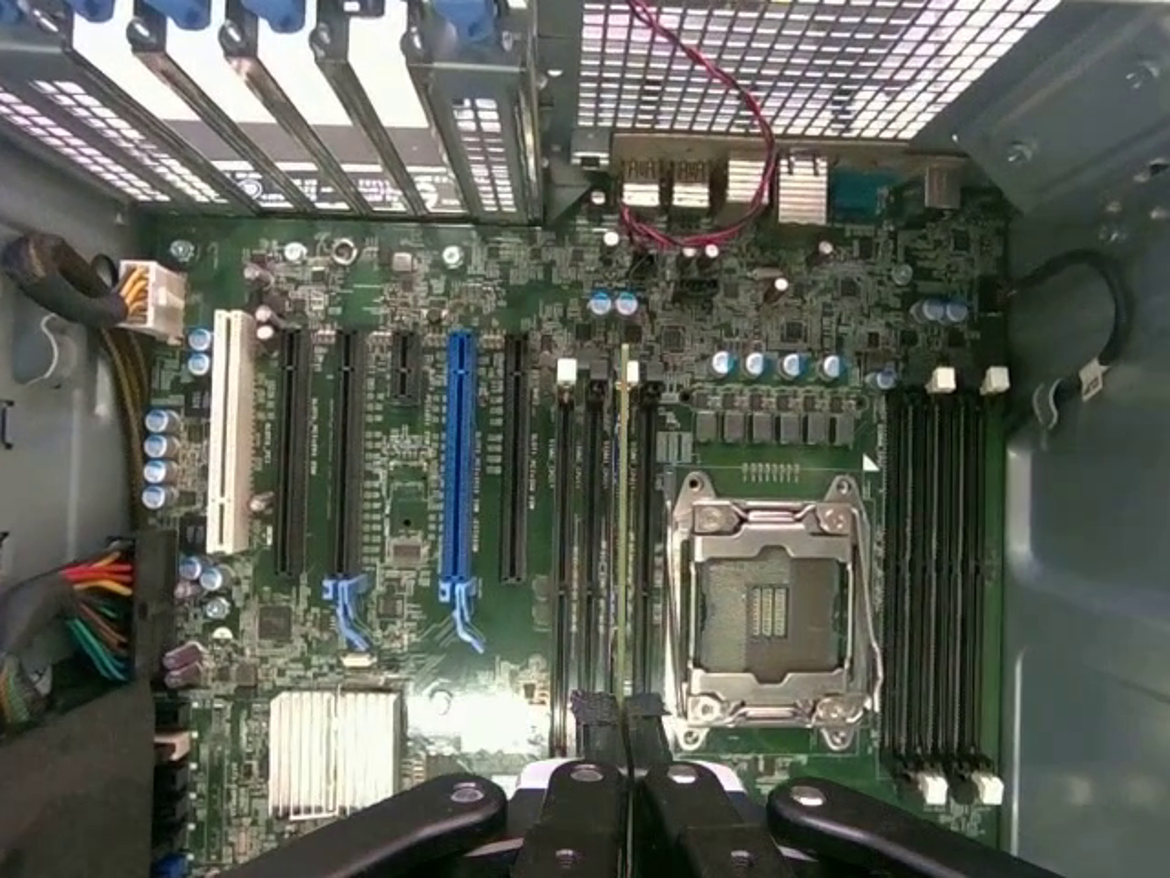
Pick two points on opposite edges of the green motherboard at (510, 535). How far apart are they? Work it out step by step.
Physical size: about 30.5 cm
Endpoints: (183, 546), (997, 519)
Size in pixels = sqrt((997 - 183)^2 + (546 - 519)^2) = 814 px
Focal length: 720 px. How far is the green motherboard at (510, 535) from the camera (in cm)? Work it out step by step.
Depth = focal length * physical size / size in pixels = 720 * 30.5 / 814 = 27.0 cm
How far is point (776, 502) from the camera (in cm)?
26.9
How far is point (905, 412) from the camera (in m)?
0.271
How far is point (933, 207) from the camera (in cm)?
25.1
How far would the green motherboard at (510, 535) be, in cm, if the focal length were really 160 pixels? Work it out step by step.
Depth = focal length * physical size / size in pixels = 160 * 30.5 / 814 = 6.0 cm
